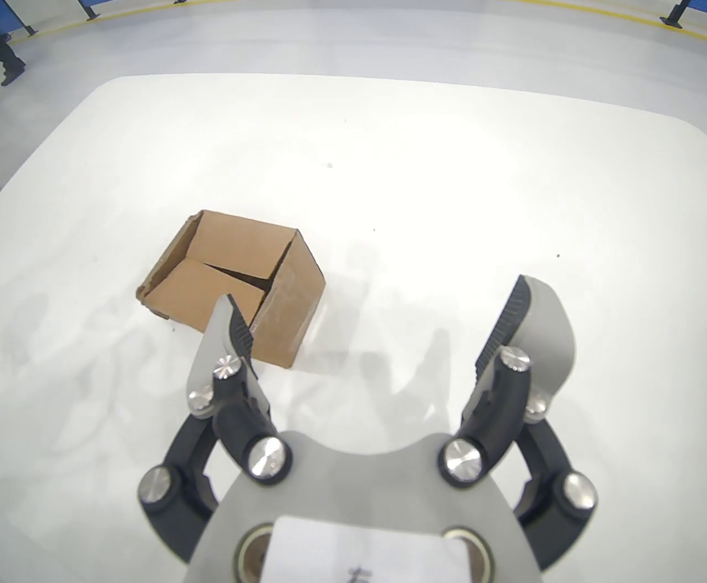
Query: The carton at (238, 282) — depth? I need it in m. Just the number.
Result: 0.166
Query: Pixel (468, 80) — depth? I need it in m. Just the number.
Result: 1.362
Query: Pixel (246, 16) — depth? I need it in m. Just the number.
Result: 2.038
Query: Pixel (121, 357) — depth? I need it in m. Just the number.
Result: 0.236
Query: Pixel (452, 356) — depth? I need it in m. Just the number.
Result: 0.207
